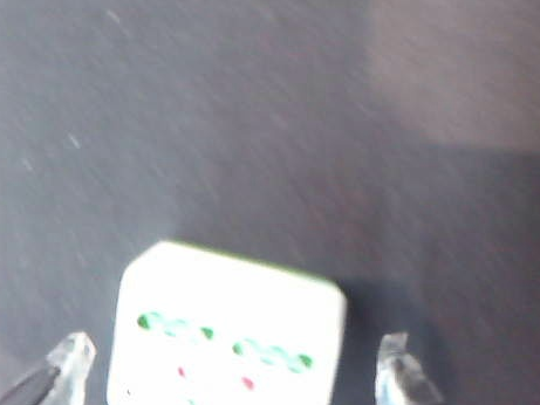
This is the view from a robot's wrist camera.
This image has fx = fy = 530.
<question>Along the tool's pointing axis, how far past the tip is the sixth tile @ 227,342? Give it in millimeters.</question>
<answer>11 mm</answer>
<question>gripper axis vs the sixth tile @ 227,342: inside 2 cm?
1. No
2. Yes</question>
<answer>2</answer>
